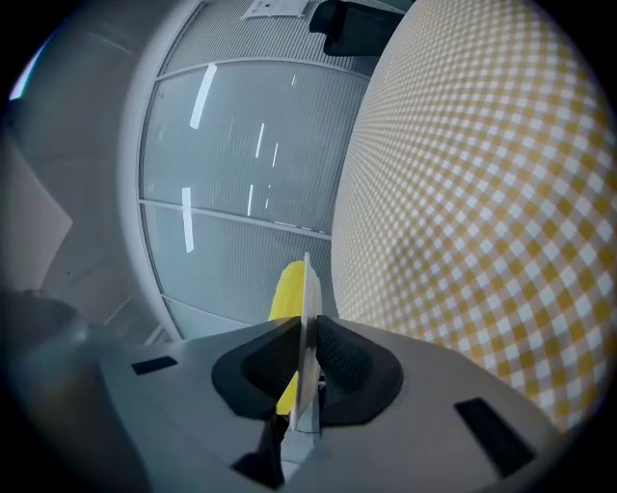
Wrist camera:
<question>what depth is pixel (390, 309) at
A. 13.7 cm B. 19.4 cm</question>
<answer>B</answer>
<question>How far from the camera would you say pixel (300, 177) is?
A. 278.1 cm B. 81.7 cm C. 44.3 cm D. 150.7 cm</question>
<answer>B</answer>
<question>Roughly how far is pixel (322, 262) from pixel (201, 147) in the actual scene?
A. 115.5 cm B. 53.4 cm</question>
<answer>A</answer>
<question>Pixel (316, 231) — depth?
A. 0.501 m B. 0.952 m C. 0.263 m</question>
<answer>B</answer>
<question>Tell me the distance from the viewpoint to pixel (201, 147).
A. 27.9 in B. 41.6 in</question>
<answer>A</answer>
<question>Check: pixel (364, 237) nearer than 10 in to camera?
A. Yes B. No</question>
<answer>B</answer>
